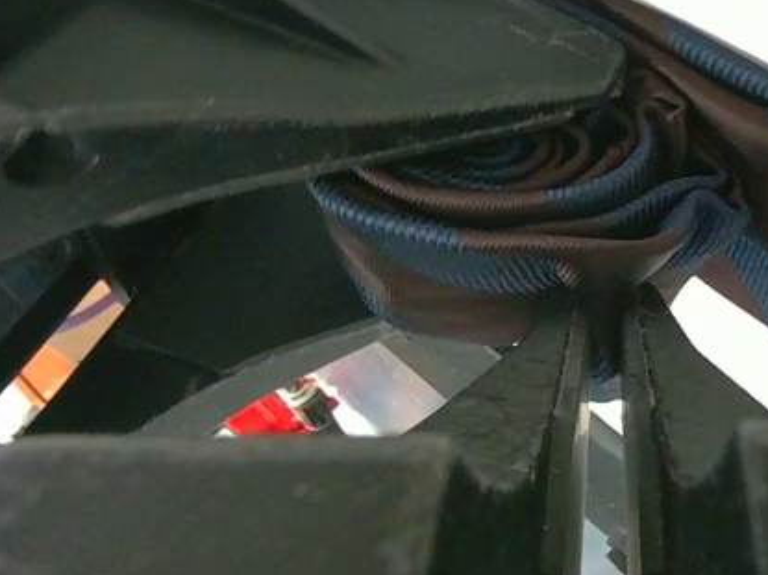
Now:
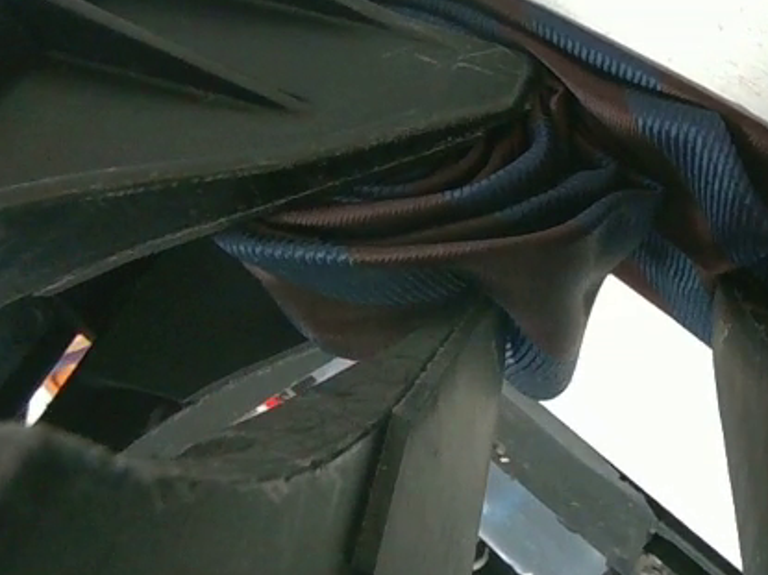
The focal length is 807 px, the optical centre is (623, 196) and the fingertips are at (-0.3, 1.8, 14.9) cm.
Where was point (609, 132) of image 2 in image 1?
[737, 149]
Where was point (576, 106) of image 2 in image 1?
[699, 119]
